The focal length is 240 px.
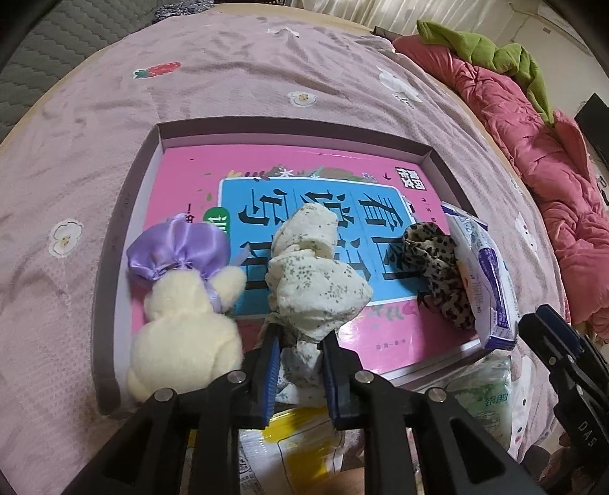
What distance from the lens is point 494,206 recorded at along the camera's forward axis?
27.8 cm

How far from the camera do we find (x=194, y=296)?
103 millimetres

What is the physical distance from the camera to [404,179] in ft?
0.792

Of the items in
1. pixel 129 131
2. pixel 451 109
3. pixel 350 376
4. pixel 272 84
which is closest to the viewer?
pixel 350 376

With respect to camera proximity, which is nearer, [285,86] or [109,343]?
[109,343]

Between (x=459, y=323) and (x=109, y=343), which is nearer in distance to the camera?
(x=109, y=343)

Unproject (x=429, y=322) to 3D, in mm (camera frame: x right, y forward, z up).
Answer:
(96, 160, -55)

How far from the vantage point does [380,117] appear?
0.927 ft

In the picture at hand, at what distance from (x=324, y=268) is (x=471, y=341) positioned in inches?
6.45

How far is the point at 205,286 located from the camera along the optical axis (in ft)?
0.357

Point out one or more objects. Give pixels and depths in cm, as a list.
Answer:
- leopard-print scrunchie (439, 264): 15.2 cm
- pink book (195, 166): 18.6 cm
- purple bow (181, 246): 11.4 cm
- white-and-purple tissue pack (485, 277): 12.5 cm
- yellow packet (297, 433): 7.7 cm
- shallow box (163, 131): 17.6 cm

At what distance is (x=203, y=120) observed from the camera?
18.3 cm

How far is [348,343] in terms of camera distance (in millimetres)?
141

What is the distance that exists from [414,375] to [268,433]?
0.366 ft

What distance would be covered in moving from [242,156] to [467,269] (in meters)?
0.202

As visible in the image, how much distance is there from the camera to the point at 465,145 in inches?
13.62

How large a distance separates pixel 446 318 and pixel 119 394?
22.2 centimetres

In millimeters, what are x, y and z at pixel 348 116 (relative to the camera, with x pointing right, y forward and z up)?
(55, 267, 164)
